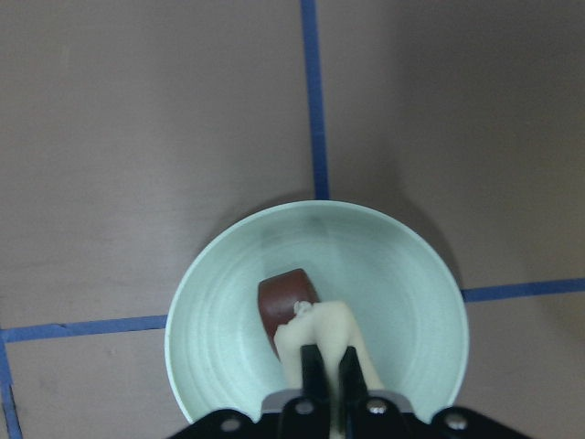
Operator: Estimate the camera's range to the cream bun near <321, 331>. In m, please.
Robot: approx. 0.160 meters
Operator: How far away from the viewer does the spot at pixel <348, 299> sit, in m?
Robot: approx. 0.294 meters
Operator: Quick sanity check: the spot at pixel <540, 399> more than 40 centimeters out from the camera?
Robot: nope
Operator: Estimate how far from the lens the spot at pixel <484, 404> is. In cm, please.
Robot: approx. 31.3 centimeters
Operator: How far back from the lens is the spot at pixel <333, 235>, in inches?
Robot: approx. 11.2 inches
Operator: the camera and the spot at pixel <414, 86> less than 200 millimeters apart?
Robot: nope
